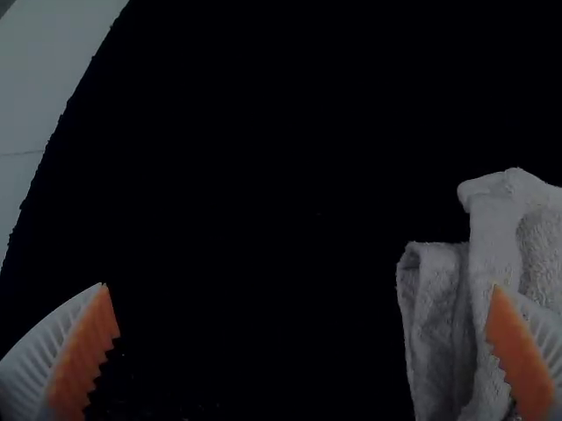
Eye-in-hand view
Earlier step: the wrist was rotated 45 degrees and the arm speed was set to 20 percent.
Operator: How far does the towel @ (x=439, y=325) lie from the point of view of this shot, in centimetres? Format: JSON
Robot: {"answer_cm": 14.5}
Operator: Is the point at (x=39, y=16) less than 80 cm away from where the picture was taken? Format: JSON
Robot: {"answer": true}
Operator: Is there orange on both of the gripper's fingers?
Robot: Yes, on both.
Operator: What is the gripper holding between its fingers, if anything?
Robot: There is nothing held between the gripper's fingers.
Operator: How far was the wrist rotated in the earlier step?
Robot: 45 degrees
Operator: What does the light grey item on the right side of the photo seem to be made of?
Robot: It seems to be made of soft, fuzzy fabric like terry cloth.
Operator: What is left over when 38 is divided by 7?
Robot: 3
